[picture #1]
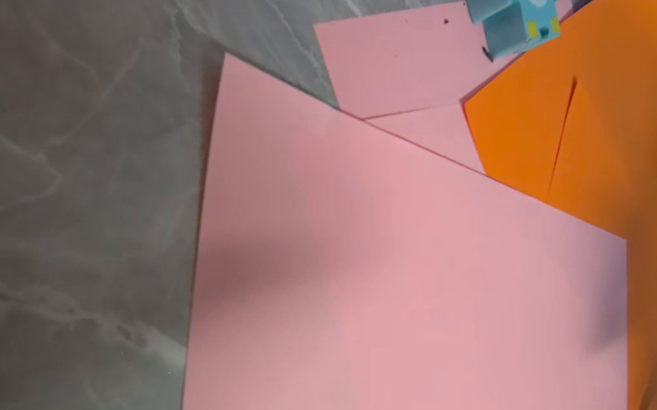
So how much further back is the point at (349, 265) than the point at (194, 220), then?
My estimate is 2.9 cm.
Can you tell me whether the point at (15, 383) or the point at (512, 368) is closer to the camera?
The point at (15, 383), by the look of it.
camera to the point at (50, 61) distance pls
9.8 cm or so.
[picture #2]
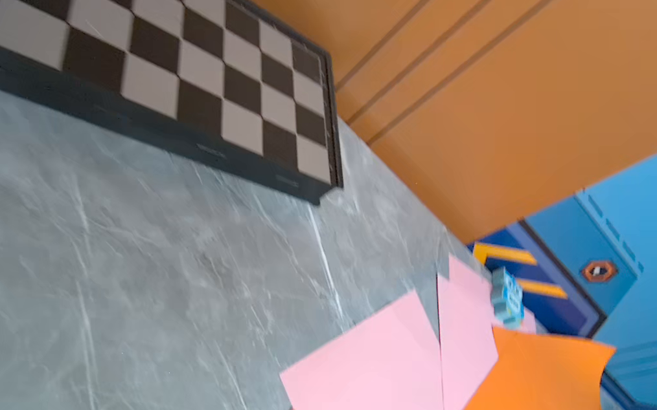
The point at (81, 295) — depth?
About 26.1 cm from the camera.
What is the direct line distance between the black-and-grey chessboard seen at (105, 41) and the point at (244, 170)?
Estimated: 12.4 cm.
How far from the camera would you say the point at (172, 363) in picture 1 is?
Approximately 10.2 cm.
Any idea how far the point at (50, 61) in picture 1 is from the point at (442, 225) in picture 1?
It comes to 13.3 cm.
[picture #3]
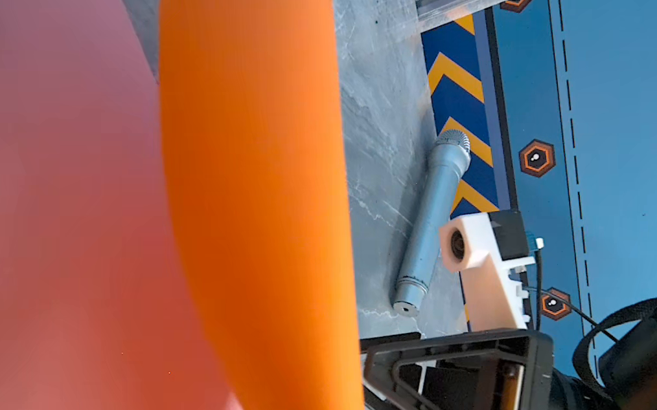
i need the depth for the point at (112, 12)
Approximately 20.9 cm.
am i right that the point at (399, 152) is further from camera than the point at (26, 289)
Yes
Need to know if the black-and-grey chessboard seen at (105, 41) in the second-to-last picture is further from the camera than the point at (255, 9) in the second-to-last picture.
No
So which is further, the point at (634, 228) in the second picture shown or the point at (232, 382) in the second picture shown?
I'd go with the point at (634, 228) in the second picture shown.
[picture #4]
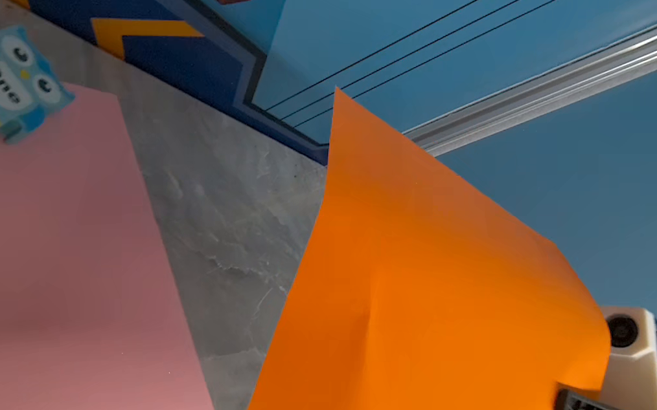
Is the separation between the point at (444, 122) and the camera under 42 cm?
No
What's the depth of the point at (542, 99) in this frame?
I'd estimate 69.3 cm.
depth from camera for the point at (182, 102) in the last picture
About 44.8 cm from the camera.
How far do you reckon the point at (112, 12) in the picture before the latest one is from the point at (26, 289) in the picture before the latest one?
Straight line: 12.0 cm.
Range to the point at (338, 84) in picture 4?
Approximately 56.1 cm.
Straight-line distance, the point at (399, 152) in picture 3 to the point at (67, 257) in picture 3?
Approximately 35.2 cm.
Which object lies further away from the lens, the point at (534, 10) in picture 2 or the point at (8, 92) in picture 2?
My answer is the point at (534, 10) in picture 2.
